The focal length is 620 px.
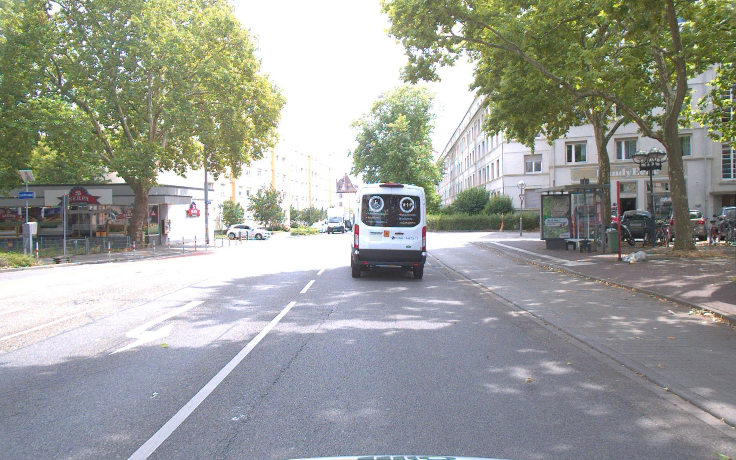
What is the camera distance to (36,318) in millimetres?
10657

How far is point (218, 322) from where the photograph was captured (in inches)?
381

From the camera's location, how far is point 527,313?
10.7 metres

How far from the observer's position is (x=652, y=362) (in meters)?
6.84

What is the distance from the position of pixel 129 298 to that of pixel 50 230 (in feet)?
115

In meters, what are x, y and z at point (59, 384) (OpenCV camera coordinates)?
(-3.10, 1.48, 6.11)

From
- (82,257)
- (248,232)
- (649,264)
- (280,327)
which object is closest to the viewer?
(280,327)

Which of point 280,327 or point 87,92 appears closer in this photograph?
point 280,327

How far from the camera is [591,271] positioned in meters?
16.8

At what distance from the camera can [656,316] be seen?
32.6 feet

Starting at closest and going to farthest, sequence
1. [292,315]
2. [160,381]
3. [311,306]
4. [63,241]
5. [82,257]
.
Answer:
[160,381]
[292,315]
[311,306]
[82,257]
[63,241]

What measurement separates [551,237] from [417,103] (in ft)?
160

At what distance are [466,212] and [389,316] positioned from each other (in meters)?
44.1

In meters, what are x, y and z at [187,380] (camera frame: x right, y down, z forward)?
(-1.88, 1.48, 6.25)

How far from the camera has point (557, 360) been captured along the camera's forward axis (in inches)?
282

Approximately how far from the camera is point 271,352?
7.47 meters

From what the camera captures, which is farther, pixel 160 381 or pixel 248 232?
pixel 248 232

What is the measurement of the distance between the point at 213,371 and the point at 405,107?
7030cm

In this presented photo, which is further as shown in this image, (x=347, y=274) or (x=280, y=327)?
(x=347, y=274)

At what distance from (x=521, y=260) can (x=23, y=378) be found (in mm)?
18744

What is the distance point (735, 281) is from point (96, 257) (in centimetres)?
2748

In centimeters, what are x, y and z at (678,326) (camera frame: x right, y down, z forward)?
(444, 140, 903)

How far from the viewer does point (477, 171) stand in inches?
3062
